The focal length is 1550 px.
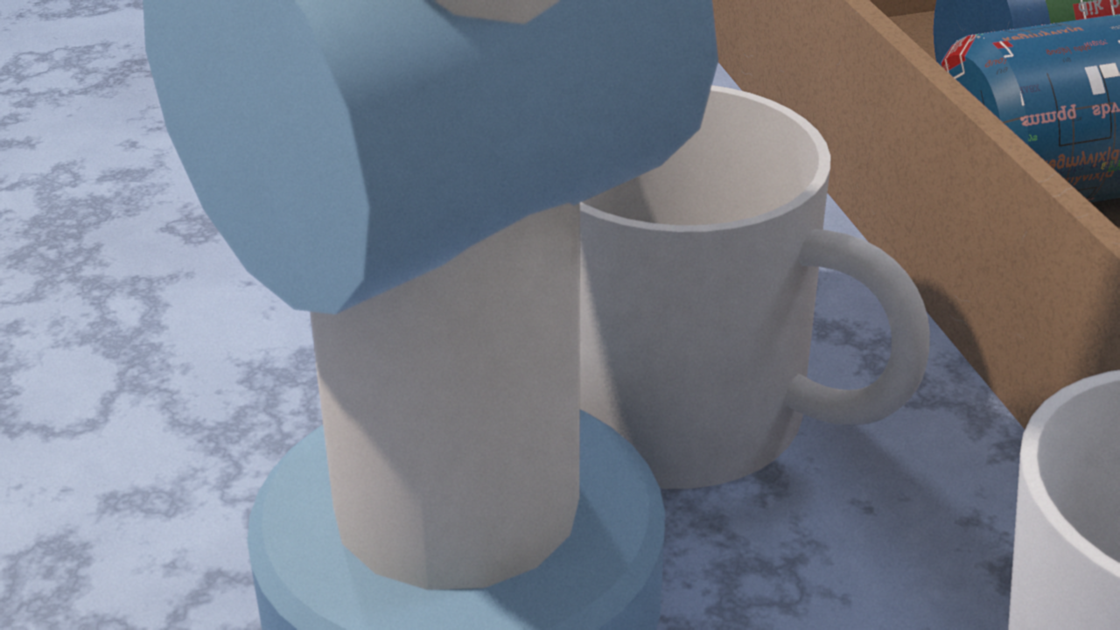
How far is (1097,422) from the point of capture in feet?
1.067

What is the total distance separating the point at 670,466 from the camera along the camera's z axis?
1.427 feet

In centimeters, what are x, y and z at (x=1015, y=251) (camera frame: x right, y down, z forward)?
(13.1, -1.8, 44.8)

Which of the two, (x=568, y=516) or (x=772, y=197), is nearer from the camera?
(x=568, y=516)

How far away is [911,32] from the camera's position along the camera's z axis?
674 mm

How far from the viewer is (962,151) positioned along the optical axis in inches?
18.46

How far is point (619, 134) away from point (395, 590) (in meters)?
0.124

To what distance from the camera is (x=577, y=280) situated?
0.343m

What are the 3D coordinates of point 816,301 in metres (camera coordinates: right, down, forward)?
(0.085, -0.004, 0.515)

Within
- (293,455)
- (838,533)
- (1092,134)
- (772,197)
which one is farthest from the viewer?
(1092,134)

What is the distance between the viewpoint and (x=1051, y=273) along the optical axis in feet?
1.416

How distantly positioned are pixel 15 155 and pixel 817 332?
12.41 inches

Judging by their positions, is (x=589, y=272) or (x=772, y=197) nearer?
(x=589, y=272)

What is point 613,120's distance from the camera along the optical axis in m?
0.300

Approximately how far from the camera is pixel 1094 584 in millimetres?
282

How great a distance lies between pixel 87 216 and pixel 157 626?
0.210 meters

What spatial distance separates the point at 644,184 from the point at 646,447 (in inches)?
3.40
